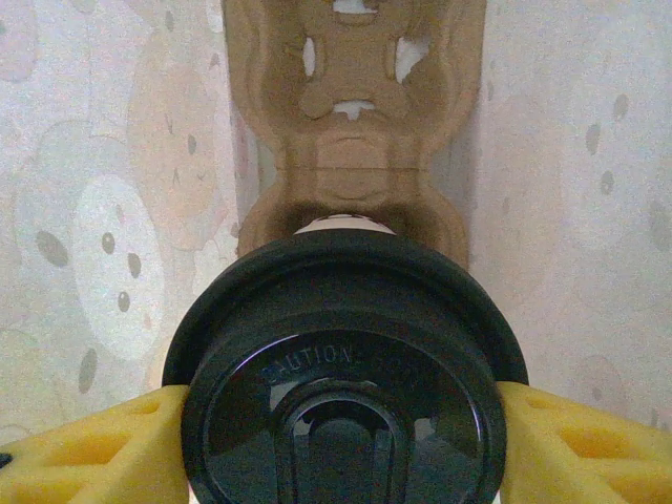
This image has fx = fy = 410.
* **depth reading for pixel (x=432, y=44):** 19 cm
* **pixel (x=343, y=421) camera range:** 8 cm
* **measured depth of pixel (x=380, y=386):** 8 cm
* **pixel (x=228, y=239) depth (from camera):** 19 cm
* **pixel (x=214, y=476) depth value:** 8 cm
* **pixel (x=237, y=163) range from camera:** 19 cm
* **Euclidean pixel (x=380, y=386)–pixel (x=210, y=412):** 3 cm
